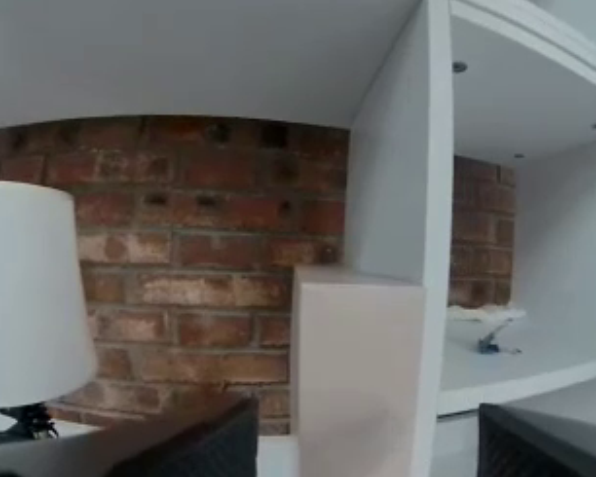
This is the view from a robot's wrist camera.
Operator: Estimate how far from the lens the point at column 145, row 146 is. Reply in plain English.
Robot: The point at column 145, row 146 has a depth from the camera of 17.4 in.
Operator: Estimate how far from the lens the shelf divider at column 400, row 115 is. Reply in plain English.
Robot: The shelf divider at column 400, row 115 has a depth from the camera of 7.4 in.
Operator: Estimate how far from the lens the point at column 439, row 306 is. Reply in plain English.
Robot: The point at column 439, row 306 has a depth from the camera of 5.4 in.
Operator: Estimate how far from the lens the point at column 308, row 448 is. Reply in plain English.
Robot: The point at column 308, row 448 has a depth from the camera of 4.6 in.
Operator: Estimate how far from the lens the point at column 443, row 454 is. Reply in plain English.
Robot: The point at column 443, row 454 has a depth from the camera of 13.7 in.
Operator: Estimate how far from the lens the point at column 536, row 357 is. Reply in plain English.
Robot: The point at column 536, row 357 has a depth from the camera of 6.9 in.
